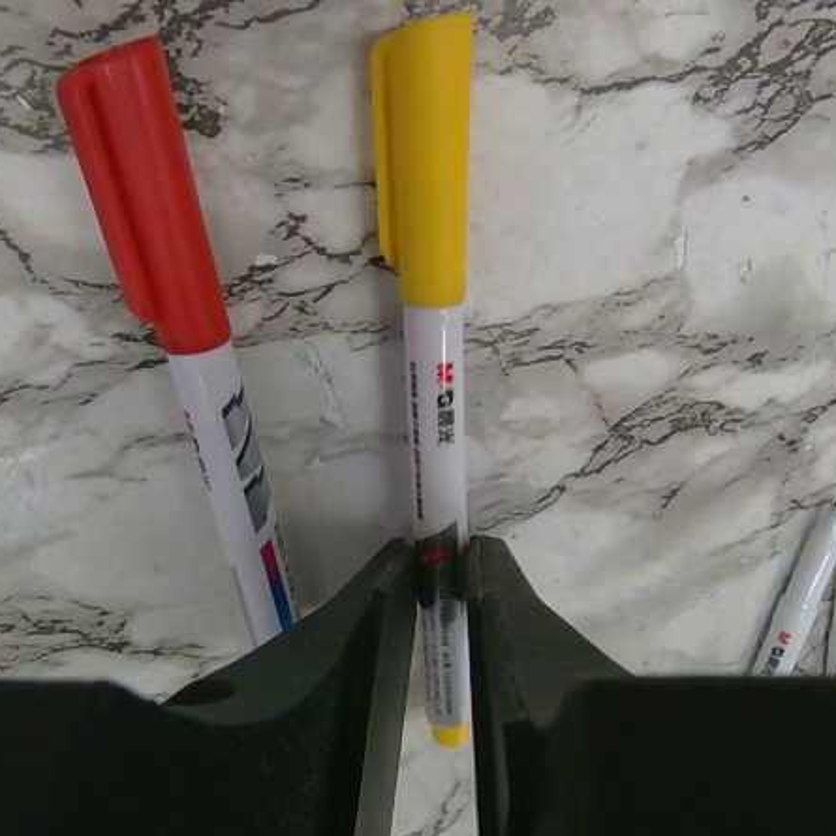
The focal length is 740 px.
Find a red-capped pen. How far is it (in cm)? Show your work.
Pixel: (181, 318)
Opposite edges: (105, 51), (238, 598)
Size in pixels = √((238 - 105)² + (598 - 51)²) = 563 px
Physical size ≈ 8.9 cm
Distance from the camera = focal length · physical size / size in pixels = 740 · 8.9 / 563 = 11.7 cm
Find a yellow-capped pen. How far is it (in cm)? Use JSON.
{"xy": [429, 359], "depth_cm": 12.4}
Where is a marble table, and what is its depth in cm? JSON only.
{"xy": [714, 226], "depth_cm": 14.5}
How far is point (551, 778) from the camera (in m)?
0.037
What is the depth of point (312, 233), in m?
0.119
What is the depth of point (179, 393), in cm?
11.6
